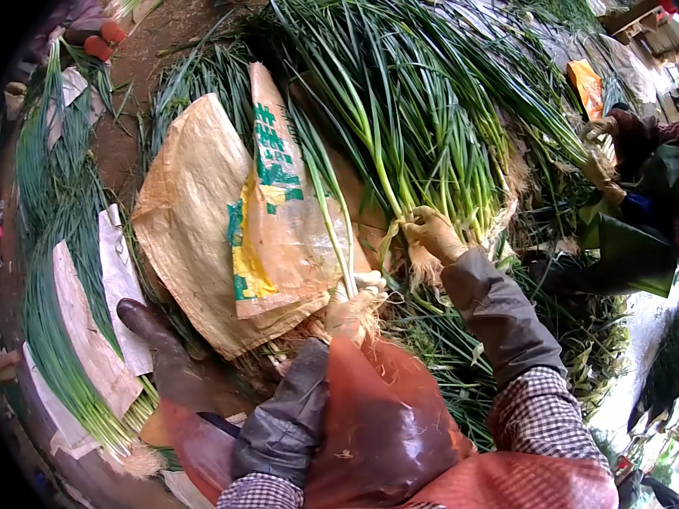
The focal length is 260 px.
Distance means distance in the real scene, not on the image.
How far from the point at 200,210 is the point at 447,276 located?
47.0 cm

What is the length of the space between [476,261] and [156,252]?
634 millimetres

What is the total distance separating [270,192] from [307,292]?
0.188 metres

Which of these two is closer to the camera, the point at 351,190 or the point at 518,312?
the point at 518,312

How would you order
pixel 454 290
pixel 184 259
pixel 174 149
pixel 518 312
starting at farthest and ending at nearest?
pixel 184 259, pixel 174 149, pixel 454 290, pixel 518 312

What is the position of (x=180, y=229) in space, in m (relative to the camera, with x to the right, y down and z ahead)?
(-0.341, -0.053, 0.481)

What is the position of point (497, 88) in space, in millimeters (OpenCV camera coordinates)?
(461, -511, 561)

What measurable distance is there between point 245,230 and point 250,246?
0.032m

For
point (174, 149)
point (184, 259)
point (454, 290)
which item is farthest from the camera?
point (184, 259)

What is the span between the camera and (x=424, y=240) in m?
0.443

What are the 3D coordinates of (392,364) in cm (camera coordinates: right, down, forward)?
(7.8, 16.8, 36.7)

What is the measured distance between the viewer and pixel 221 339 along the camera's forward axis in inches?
19.64

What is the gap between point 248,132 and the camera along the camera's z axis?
50.1cm

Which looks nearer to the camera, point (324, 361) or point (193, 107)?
point (324, 361)

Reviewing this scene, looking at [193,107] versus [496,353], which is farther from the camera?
[193,107]

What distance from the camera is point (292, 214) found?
461mm

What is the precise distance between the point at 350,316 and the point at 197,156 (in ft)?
1.415

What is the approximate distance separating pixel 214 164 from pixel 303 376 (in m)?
0.417

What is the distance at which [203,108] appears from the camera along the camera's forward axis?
1.477ft

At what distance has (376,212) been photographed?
0.512 m

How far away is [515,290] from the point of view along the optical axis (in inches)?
13.14

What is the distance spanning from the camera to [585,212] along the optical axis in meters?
0.581

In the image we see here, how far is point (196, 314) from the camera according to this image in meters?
0.501
